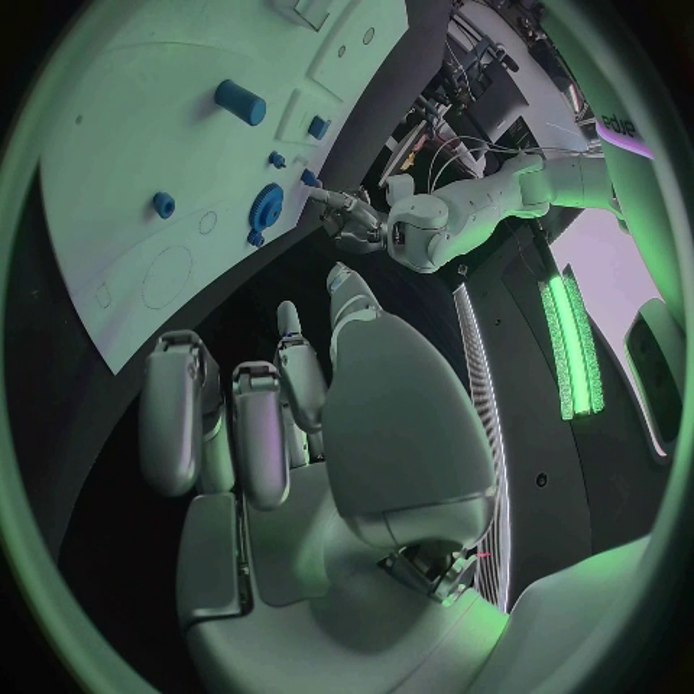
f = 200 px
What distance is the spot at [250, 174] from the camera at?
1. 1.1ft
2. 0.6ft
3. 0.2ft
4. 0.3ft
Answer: 2
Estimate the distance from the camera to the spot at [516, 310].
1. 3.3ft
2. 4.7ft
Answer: 2
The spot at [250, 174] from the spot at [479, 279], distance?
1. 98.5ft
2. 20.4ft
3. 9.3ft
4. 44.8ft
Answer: 3
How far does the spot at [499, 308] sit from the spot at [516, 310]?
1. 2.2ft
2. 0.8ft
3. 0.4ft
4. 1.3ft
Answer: 2
